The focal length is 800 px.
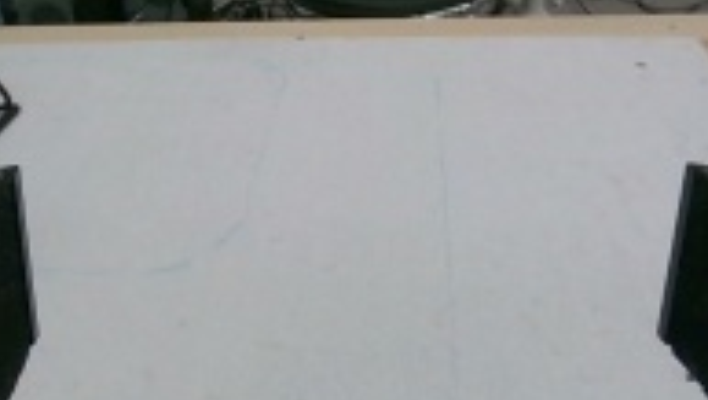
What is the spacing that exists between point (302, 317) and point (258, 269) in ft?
0.092

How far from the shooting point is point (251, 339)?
0.772ft

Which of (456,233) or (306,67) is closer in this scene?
(456,233)

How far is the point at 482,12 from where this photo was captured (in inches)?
46.53

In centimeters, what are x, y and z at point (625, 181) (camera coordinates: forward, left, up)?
(30.2, -9.7, 0.7)

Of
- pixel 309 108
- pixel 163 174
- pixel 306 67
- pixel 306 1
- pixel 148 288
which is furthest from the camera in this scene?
pixel 306 1

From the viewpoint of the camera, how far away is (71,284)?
25.7 centimetres

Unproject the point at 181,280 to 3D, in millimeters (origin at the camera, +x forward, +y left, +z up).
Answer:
(258, 57, -26)

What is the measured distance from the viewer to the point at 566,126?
33.9cm

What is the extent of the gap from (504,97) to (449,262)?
4.83 inches

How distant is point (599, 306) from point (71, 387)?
15.5cm

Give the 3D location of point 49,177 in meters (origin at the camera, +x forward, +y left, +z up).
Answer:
(0.315, 0.125, 0.009)

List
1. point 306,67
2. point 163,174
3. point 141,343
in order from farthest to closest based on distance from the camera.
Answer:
point 306,67, point 163,174, point 141,343

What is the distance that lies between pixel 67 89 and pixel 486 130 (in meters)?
0.204

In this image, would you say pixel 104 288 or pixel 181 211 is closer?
pixel 104 288

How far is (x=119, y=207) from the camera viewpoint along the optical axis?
0.968 ft

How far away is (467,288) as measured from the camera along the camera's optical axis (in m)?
0.253

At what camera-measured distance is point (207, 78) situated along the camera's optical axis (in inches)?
15.32

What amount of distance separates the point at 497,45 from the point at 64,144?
21.8 cm

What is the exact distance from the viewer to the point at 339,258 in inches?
10.52

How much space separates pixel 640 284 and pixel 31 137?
253 mm

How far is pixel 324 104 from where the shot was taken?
1.189 ft

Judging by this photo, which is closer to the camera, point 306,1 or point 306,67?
point 306,67
